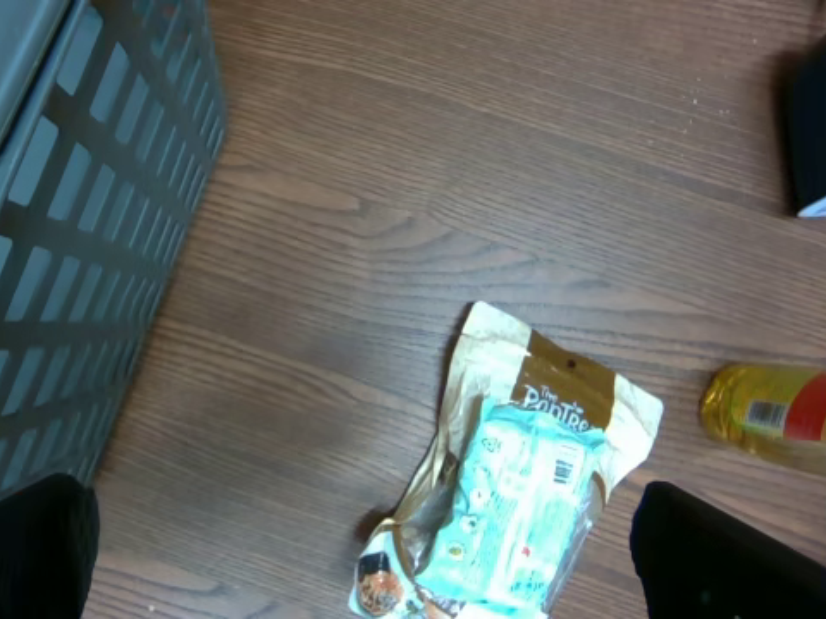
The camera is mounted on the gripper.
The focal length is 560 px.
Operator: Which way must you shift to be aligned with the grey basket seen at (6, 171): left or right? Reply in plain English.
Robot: Left!
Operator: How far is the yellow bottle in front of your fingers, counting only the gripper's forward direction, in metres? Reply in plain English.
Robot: About 0.183 m, forward only.
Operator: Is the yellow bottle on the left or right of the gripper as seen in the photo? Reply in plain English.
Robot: From what I can see, right.
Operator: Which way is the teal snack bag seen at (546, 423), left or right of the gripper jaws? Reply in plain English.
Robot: Should be right.
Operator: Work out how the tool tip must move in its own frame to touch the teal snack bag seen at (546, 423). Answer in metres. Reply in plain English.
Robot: It's 0.120 m right, 0.144 m down and 0.211 m forward in the gripper's frame.
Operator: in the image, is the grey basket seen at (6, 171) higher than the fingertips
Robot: Yes.
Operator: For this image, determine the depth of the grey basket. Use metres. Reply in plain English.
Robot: The grey basket sits about 0.141 m away.
